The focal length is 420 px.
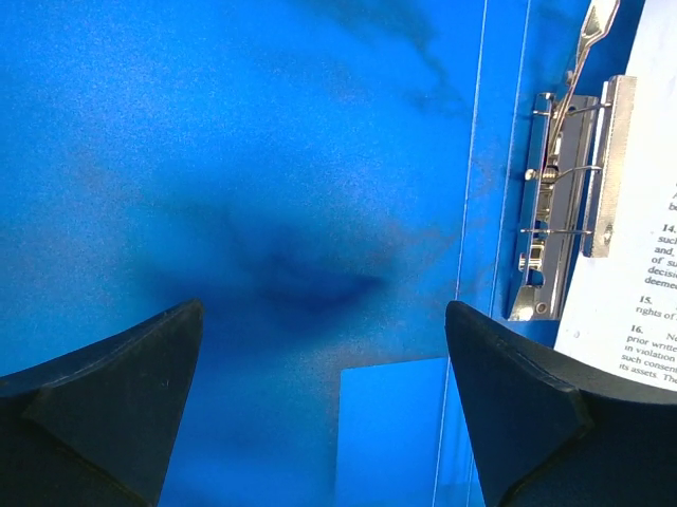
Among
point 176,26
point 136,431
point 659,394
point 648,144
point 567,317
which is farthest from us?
point 567,317

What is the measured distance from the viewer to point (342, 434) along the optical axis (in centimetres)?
19.0

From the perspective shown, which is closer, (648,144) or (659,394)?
(659,394)

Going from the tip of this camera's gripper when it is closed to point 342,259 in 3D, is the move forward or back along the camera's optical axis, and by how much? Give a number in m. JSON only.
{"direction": "forward", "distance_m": 0.022}

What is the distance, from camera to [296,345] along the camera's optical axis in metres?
0.18

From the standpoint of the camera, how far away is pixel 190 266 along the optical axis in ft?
0.53

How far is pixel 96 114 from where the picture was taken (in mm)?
143

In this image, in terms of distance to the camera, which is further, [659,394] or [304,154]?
[304,154]

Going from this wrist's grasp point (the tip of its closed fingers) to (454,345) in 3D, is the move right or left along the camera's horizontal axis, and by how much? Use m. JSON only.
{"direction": "right", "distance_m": 0.045}

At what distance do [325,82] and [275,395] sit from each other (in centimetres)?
13.0

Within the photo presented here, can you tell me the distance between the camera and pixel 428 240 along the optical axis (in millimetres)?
177

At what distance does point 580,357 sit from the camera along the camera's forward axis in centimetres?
18.8

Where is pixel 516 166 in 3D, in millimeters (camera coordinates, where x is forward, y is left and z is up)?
(177, -75, 40)

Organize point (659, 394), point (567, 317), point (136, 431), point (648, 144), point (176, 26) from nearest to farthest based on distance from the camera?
point (659, 394)
point (136, 431)
point (176, 26)
point (648, 144)
point (567, 317)

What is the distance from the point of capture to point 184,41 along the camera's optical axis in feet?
0.47

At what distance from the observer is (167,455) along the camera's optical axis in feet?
0.39

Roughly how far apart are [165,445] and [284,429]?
75mm

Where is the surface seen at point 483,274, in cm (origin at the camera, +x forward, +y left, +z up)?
(18.5, -6.3, -0.7)

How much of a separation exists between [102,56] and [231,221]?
0.07 metres

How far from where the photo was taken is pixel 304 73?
153 mm

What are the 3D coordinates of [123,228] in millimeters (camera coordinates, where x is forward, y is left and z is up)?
(153, 81, 11)

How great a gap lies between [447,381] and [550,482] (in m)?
0.12

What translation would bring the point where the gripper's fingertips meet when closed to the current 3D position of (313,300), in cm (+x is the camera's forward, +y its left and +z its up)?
(2.4, 0.5, 0.1)

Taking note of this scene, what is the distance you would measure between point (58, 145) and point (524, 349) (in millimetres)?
161

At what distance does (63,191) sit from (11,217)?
0.02m

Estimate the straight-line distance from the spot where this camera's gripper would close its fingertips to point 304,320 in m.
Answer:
0.03
